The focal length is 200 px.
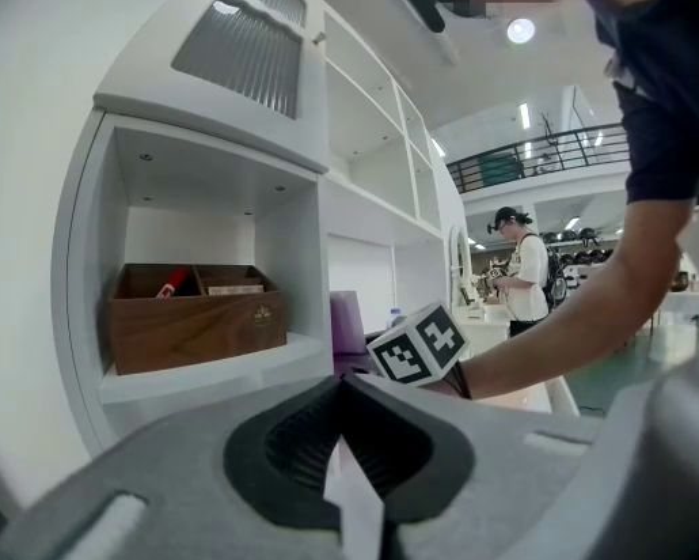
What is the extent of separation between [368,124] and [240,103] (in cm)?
49.4

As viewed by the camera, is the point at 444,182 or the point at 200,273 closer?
the point at 200,273

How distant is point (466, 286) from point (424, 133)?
5.394ft

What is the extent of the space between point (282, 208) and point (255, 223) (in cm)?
11.8

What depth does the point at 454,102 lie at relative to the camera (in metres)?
3.26

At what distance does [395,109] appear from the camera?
610 millimetres

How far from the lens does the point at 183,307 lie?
0.17 m

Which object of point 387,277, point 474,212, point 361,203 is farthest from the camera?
point 474,212

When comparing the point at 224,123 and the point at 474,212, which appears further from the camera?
the point at 474,212

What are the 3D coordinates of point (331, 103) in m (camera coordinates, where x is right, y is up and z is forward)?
(-0.044, 0.475, 0.448)

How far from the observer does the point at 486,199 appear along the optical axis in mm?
3625

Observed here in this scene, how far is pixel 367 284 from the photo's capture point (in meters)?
0.83

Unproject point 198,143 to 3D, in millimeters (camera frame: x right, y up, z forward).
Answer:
(-155, 142, 157)

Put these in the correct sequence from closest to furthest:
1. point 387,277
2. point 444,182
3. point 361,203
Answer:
point 361,203, point 387,277, point 444,182

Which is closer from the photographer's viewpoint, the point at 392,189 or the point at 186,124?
the point at 186,124

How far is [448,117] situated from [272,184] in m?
5.17

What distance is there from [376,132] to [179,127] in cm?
60.6

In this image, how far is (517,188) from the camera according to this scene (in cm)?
312.8

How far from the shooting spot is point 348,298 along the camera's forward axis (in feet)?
0.98

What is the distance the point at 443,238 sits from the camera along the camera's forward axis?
32.36 inches

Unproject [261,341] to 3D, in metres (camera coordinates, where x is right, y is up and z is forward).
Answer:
(-0.106, -0.075, 0.230)

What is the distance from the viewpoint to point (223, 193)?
277 millimetres

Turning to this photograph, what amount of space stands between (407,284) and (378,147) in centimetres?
59.6
